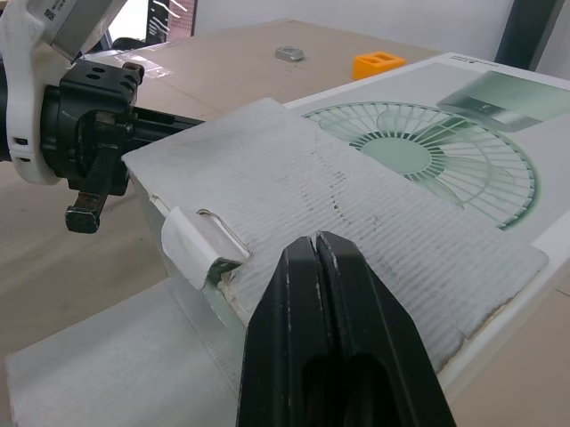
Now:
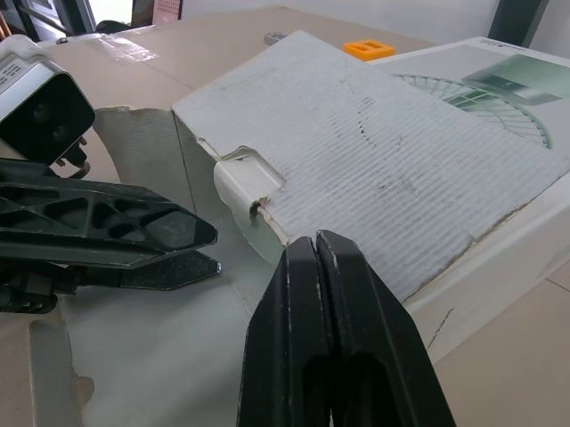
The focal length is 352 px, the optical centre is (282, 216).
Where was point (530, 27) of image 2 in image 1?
[540, 35]
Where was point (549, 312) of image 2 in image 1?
[532, 327]
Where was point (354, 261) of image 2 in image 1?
on the gripper
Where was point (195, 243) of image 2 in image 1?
moved
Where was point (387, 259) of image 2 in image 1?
hidden
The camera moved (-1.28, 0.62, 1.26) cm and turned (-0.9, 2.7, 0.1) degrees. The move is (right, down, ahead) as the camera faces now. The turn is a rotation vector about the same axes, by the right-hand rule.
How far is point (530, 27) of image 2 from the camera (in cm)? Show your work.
Same point in image 1: (540, 35)
Lens distortion: too large to triangulate
Estimated depth ≈ 56.5 cm
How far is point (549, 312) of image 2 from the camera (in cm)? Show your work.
Same point in image 1: (532, 327)
Lens distortion: small
With the camera's turn undone = (532, 327) rotated by (0.9, -2.7, -0.1) degrees = (507, 317)
Parallax in x = 507 − 549 = -42 px
Pixels from centre = 507 − 282 = 225 px
Depth = (focal length × move right − pixels from centre × move ahead) / parallax = (352 × (-1.28) − 225 × 1.26) / (-42) = (-450.56 − 283.5) / (-42) = -734.06 / (-42) = 17.5 cm
